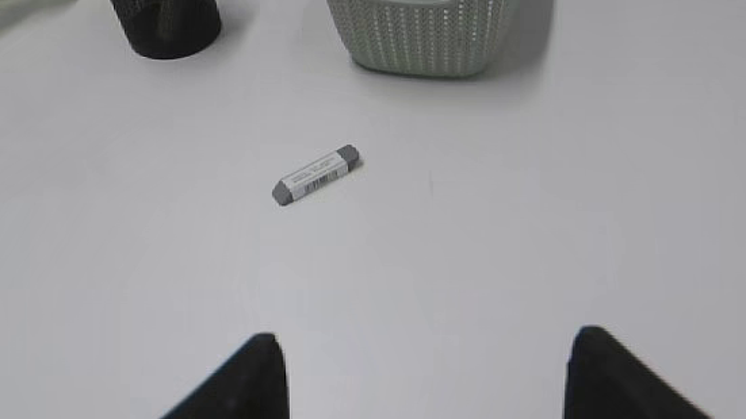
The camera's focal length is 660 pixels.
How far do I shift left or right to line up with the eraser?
Left: 2.2 in
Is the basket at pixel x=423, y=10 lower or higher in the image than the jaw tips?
Higher
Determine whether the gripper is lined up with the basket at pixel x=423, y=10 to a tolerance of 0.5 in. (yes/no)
No
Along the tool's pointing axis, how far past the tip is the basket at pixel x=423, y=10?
15.4 in
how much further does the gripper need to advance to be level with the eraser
13.2 in
